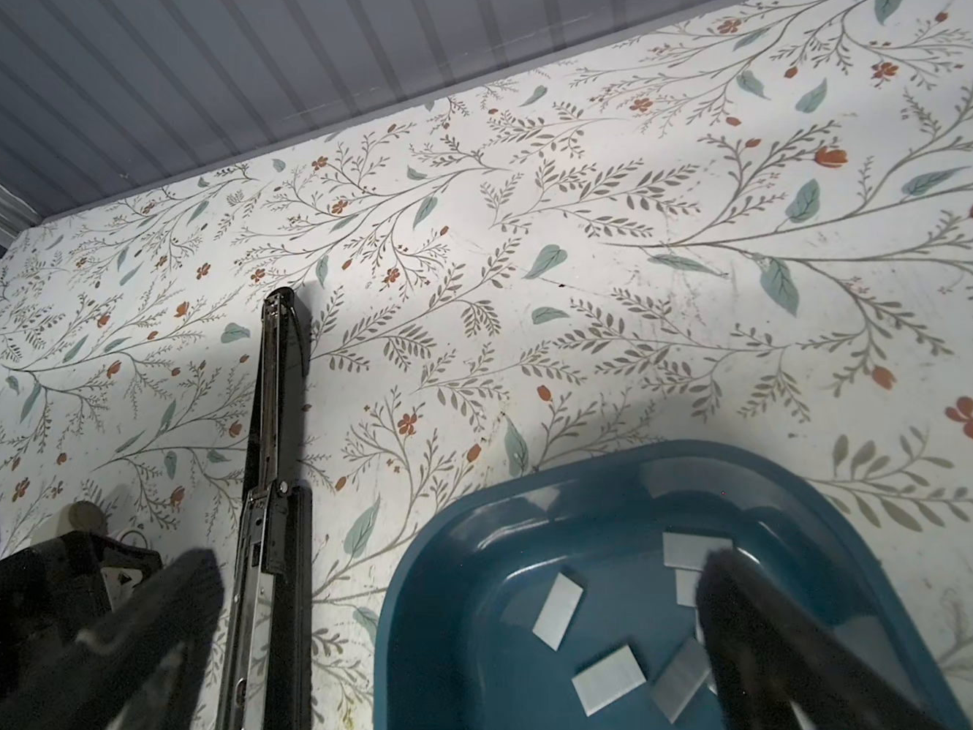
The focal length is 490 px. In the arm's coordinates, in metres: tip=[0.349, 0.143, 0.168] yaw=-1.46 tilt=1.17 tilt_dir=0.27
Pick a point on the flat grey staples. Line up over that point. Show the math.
Flat grey staples: pixel (558, 609)
Where the gripper would land: (583, 648)
Error right in the picture ≈ -0.009 m
Error up in the picture ≈ 0.013 m
Picture right, in the arm's axes = (cos(yaw), sin(yaw)) = (cos(-1.46), sin(-1.46)) = (0.111, -0.994)
Picture up, in the arm's axes = (-sin(yaw), cos(yaw)) = (0.994, 0.111)
Move = error right × picture right + error up × picture up = -0.009 × (0.111, -0.994) + 0.013 × (0.994, 0.111) = (0.012, 0.010) m
New position = tip + move = (0.349, 0.143) + (0.012, 0.010) = (0.361, 0.153) m
Distance to move = √(0.012² + 0.010²) = 0.016 m
Lined up already (within 0.02 m)? 0.016 < 0.02, so yes
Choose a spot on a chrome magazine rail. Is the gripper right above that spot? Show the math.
Chrome magazine rail: pixel (271, 430)
Where the gripper would land: (583, 648)
Error right in the picture ≈ -0.169 m
Error up in the picture ≈ 0.109 m
Picture right, in the arm's axes = (cos(yaw), sin(yaw)) = (cos(-1.46), sin(-1.46)) = (0.111, -0.994)
Picture up, in the arm's axes = (-sin(yaw), cos(yaw)) = (0.994, 0.111)
Move = error right × picture right + error up × picture up = -0.169 × (0.111, -0.994) + 0.109 × (0.994, 0.111) = (0.090, 0.180) m
New position = tip + move = (0.349, 0.143) + (0.090, 0.180) = (0.439, 0.323) m
Distance to move = √(0.090² + 0.180²) = 0.201 m
Lined up (within 0.02 m)? 0.201 ≥ 0.02, so no
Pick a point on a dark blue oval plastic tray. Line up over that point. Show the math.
Dark blue oval plastic tray: pixel (468, 529)
Where the gripper would land: (583, 648)
Error right in the picture ≈ -0.032 m
Error up in the picture ≈ 0.036 m
Picture right, in the arm's axes = (cos(yaw), sin(yaw)) = (cos(-1.46), sin(-1.46)) = (0.111, -0.994)
Picture up, in the arm's axes = (-sin(yaw), cos(yaw)) = (0.994, 0.111)
Move = error right × picture right + error up × picture up = -0.032 × (0.111, -0.994) + 0.036 × (0.994, 0.111) = (0.032, 0.036) m
New position = tip + move = (0.349, 0.143) + (0.032, 0.036) = (0.381, 0.179) m
Distance to move = √(0.032² + 0.036²) = 0.048 m
Lined up already (within 0.02 m)? 0.048 ≥ 0.02, so no
